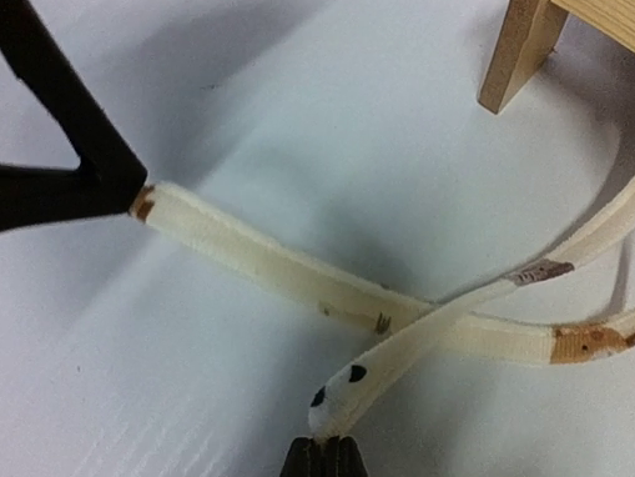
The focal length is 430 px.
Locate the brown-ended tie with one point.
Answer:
(252, 260)

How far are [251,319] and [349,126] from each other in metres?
0.075

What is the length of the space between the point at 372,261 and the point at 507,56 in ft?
0.274

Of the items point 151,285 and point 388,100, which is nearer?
point 151,285

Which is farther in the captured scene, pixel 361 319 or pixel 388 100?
pixel 388 100

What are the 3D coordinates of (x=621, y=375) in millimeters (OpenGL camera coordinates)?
(93, -42, -104)

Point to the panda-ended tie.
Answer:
[371,376]

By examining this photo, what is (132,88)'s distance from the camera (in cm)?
16.3

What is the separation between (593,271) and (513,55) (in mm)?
76

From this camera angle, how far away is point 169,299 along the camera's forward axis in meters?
0.121

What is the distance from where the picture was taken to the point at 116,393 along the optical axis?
0.108 metres

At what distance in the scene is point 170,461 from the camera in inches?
3.92

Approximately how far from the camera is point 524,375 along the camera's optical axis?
0.107 m

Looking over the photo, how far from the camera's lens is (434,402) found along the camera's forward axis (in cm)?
10.5

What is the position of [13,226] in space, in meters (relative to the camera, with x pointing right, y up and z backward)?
(-0.071, 0.003, -0.083)

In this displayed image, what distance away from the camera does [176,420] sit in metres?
0.105

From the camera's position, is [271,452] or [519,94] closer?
[271,452]

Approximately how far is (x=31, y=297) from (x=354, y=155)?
12.0 centimetres

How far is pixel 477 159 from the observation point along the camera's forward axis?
0.459ft
